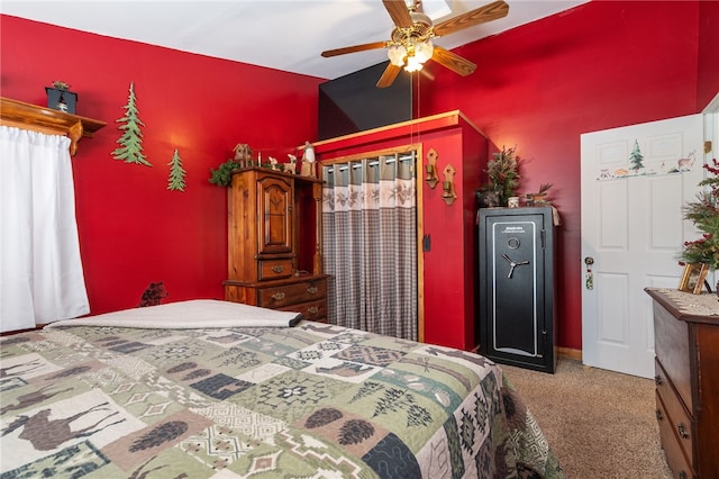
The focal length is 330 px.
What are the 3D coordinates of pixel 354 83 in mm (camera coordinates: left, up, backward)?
(60, 1843, -3855)

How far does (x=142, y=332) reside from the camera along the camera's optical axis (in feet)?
4.81

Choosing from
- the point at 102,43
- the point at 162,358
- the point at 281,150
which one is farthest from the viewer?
the point at 281,150

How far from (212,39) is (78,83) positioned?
106 centimetres

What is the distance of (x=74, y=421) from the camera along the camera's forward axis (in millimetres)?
727

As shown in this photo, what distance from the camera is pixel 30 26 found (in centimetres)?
205

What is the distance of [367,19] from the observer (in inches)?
112

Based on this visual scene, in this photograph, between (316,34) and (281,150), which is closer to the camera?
(316,34)

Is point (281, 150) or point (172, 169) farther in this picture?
point (281, 150)

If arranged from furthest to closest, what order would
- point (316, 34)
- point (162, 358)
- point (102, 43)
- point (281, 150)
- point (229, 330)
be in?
1. point (281, 150)
2. point (316, 34)
3. point (102, 43)
4. point (229, 330)
5. point (162, 358)

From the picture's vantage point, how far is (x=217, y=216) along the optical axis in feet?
9.81

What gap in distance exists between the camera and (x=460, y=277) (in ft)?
9.70

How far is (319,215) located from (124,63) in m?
2.09

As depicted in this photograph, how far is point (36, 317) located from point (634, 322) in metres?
4.37

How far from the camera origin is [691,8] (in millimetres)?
2625

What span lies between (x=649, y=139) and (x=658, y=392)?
2075 millimetres

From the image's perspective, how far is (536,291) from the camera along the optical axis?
2.82 m

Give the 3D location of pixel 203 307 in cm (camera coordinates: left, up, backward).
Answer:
(86, -38, -180)

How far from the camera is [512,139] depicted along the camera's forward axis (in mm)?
3377

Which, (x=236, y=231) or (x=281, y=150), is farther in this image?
(x=281, y=150)

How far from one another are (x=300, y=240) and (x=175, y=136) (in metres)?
1.67

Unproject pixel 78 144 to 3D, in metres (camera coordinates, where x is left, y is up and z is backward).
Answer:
(1.91, 0.65, -2.21)

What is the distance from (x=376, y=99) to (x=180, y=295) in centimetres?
286
